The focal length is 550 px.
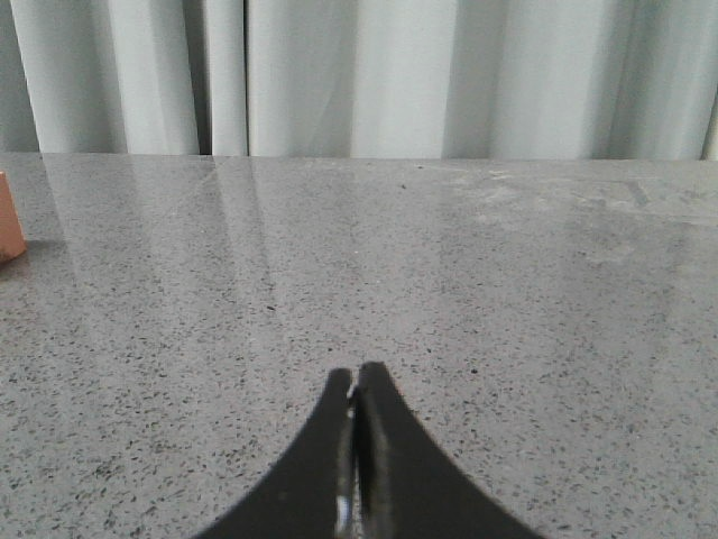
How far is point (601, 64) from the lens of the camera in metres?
0.61

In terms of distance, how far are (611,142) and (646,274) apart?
362 mm

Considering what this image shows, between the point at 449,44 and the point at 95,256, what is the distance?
0.42 metres

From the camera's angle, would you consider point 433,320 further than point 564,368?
Yes

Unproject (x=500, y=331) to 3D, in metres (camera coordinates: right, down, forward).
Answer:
(0.080, 0.042, 0.305)

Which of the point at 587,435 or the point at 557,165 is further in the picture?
the point at 557,165

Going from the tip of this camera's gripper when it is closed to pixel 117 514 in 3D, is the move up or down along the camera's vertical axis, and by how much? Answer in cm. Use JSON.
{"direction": "down", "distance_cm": 5.9}

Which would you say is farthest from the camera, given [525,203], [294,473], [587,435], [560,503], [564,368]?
[525,203]

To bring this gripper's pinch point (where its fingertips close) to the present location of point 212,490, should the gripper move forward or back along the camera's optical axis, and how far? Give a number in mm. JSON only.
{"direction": "forward", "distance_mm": 90}

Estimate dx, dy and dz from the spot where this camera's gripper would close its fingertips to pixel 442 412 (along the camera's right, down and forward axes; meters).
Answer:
(0.036, 0.037, 0.128)

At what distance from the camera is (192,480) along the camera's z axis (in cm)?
21.0

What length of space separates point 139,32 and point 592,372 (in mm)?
575

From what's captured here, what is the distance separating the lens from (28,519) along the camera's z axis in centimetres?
19.4

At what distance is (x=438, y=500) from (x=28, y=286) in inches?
14.15

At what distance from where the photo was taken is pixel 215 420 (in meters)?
0.24

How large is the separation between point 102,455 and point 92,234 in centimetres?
25.9

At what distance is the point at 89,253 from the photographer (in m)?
0.40

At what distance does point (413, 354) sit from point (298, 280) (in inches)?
4.28

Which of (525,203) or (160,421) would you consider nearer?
(160,421)

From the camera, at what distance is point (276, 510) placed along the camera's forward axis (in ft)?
0.22

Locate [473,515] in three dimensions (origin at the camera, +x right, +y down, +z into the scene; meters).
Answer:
(0.014, 0.030, 0.065)

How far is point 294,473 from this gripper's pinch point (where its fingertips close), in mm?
43

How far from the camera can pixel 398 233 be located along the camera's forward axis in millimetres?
441

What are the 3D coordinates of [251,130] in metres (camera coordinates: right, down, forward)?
(-0.123, -0.149, 0.659)

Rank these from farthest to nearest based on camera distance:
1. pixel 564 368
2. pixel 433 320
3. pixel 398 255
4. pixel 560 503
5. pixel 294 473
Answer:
pixel 398 255 > pixel 433 320 > pixel 564 368 > pixel 560 503 > pixel 294 473

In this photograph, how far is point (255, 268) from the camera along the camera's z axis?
379mm

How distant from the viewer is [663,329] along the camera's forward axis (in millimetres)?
307
